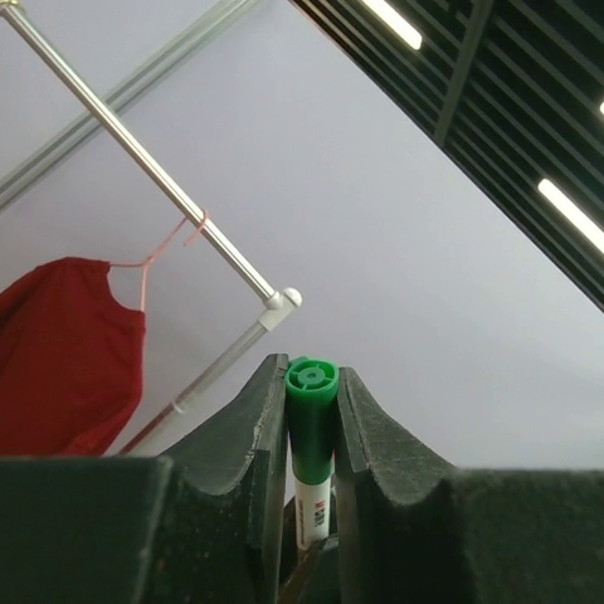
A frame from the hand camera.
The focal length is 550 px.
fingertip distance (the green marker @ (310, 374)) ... 2 centimetres.
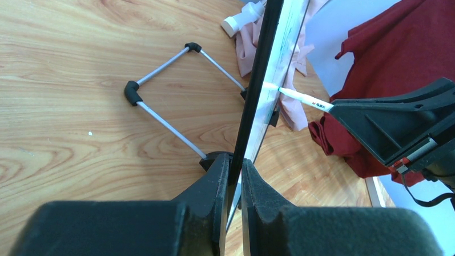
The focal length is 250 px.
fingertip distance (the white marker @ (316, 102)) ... 16 centimetres.
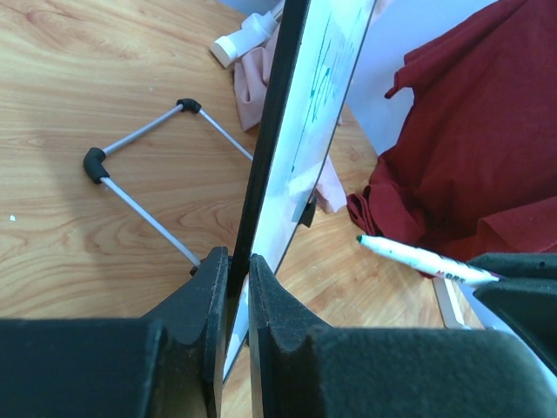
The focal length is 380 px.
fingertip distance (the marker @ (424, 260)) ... 9 centimetres.
